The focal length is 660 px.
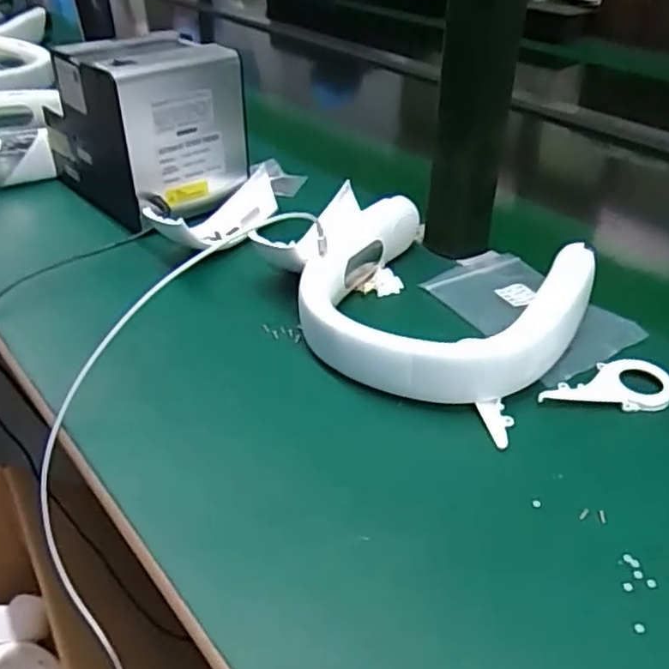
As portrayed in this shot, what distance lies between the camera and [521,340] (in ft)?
1.34

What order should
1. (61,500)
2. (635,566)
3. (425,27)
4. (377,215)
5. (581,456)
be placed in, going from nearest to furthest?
(635,566) → (581,456) → (61,500) → (377,215) → (425,27)

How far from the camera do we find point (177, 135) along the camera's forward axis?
593 mm

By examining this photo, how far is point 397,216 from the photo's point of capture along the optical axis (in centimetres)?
55.8

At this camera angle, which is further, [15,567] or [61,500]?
[15,567]

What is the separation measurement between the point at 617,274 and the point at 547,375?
794 millimetres

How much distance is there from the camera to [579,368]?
0.46 m

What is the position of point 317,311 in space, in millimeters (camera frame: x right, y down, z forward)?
(-11, -15, 444)

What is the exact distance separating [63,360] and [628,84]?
1135 millimetres

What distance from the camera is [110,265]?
568 mm

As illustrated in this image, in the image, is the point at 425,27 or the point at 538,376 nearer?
the point at 538,376

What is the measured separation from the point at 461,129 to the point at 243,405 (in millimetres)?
274

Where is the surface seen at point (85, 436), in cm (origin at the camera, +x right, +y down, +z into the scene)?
(-15.3, 6.3, 40.5)

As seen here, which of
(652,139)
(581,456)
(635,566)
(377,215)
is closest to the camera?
(635,566)

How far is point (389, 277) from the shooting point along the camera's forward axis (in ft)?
1.80

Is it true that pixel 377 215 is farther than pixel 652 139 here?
No

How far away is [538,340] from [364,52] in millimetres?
1012

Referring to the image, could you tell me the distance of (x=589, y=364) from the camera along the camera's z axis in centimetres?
46.0

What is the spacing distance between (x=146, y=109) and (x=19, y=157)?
250 mm

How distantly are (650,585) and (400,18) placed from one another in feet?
4.86

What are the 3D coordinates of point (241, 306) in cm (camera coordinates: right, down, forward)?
(-7.3, -2.2, 51.4)

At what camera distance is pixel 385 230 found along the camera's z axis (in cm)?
54.7

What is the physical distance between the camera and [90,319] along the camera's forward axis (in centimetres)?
55.8
